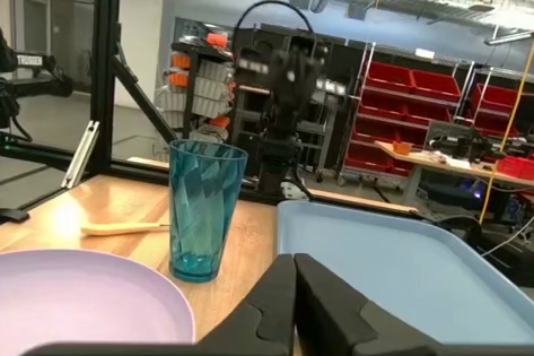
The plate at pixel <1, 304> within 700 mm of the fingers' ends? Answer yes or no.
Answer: Yes.
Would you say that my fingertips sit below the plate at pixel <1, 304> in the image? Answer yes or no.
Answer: No.
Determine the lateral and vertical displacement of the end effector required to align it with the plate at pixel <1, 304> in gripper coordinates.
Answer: 239 mm left, then 143 mm down.
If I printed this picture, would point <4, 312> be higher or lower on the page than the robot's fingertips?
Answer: Lower.
